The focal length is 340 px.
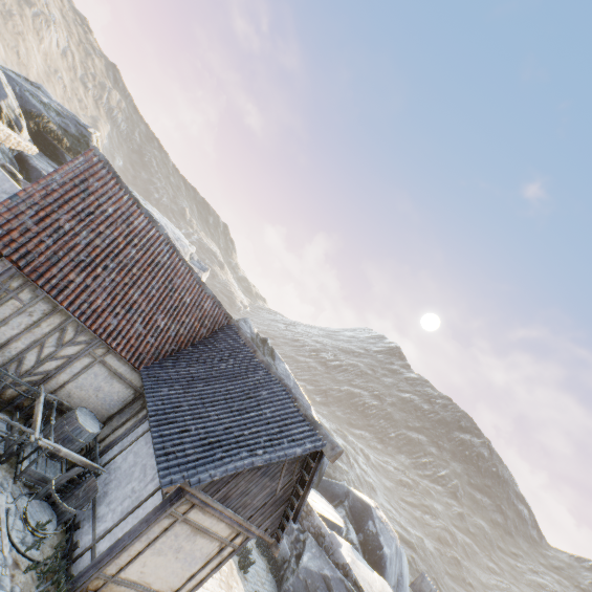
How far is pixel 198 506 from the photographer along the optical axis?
7.66 m

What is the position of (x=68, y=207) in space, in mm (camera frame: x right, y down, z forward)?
(-6154, -2370, 8948)

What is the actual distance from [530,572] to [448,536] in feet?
85.6

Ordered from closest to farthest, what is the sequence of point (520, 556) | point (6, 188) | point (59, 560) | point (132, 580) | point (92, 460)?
point (59, 560) → point (132, 580) → point (92, 460) → point (6, 188) → point (520, 556)

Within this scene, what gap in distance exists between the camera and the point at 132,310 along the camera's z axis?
10103mm

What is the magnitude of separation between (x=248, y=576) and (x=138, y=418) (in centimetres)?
944

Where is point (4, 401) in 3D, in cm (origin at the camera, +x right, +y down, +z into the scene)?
(-760, 277, 866)

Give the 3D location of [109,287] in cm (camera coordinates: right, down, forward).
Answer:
(-536, -23, 954)

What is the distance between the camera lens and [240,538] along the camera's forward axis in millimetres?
8793

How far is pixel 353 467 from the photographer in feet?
165

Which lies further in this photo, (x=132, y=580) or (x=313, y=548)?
(x=313, y=548)

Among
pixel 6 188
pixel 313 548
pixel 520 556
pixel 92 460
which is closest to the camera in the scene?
pixel 92 460

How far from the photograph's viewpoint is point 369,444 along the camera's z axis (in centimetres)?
7994

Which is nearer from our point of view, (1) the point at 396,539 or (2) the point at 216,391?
(2) the point at 216,391

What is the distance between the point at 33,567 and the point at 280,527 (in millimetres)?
5656

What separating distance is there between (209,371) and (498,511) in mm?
97349

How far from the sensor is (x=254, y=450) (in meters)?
7.83

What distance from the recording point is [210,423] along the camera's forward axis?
329 inches

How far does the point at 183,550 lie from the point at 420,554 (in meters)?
49.3

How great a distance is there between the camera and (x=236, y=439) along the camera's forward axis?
8.08 meters

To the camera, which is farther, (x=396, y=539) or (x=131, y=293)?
(x=396, y=539)

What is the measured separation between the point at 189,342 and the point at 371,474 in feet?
194

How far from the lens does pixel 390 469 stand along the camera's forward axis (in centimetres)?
7017
